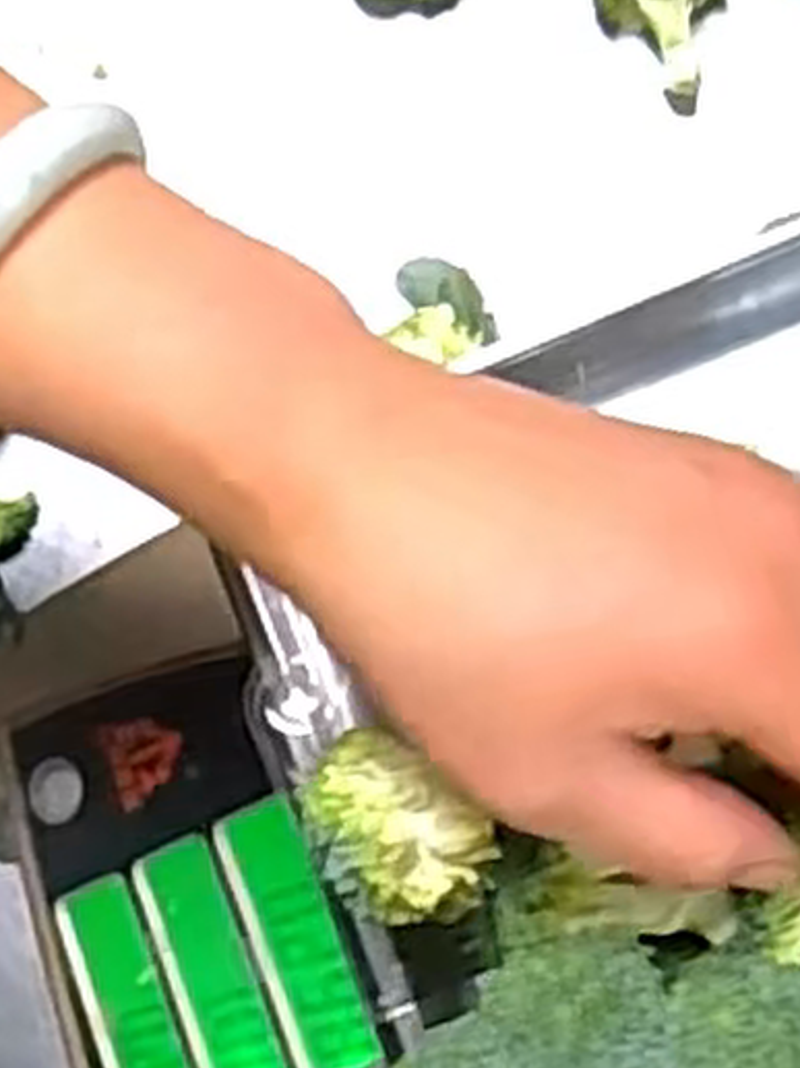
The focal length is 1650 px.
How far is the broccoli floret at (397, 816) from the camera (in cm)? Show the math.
Opposite edges: (317, 763), (478, 906)
Physical span ~ 4.2 cm
Apparent span = sqrt((478 - 317)**2 + (906 - 763)**2) = 215 px
Depth = focal length * physical span / apparent span = 1650 * 4.2 / 215 = 32.2 cm
